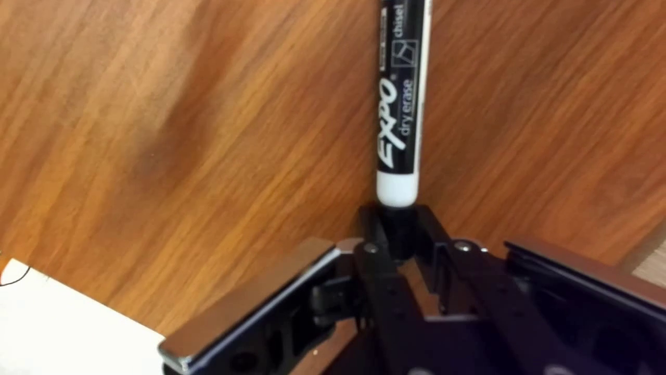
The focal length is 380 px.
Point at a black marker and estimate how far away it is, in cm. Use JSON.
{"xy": [400, 104], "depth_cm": 14.0}
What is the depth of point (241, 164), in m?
0.158
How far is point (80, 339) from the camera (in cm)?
17.8
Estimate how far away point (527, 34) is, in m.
0.150
